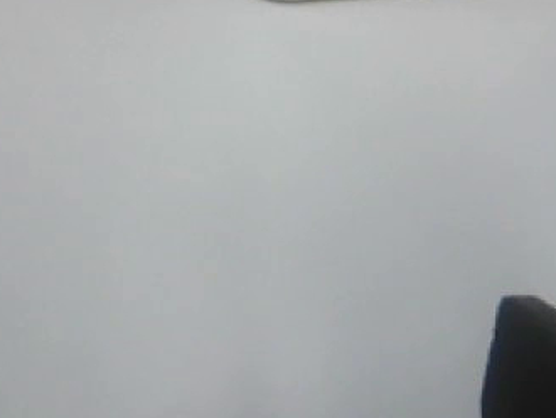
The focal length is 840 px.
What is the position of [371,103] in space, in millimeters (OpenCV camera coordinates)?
(49, -55, 441)

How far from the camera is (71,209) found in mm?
391

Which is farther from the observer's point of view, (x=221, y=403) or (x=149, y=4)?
(x=149, y=4)

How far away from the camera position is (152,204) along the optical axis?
39.7 cm

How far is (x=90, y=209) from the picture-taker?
39.2 cm

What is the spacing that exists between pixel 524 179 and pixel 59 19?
255 mm

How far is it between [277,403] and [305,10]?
0.712ft

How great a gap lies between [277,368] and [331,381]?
0.077 feet

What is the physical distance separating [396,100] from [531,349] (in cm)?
34.3

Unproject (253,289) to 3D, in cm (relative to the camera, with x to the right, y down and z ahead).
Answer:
(-1.1, 3.6, 38.4)

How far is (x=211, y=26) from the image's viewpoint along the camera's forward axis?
0.451 m

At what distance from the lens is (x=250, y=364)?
0.368m

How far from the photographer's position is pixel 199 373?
363 mm

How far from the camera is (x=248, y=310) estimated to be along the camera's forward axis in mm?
379

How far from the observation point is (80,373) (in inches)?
14.02

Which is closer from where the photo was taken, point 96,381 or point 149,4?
point 96,381

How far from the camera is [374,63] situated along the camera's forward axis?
454 mm

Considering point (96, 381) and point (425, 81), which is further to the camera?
point (425, 81)

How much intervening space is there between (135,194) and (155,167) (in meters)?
0.018

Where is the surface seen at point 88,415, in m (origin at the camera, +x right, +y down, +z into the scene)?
(-0.077, 0.084, 0.349)

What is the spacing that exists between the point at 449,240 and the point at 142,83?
0.171 meters
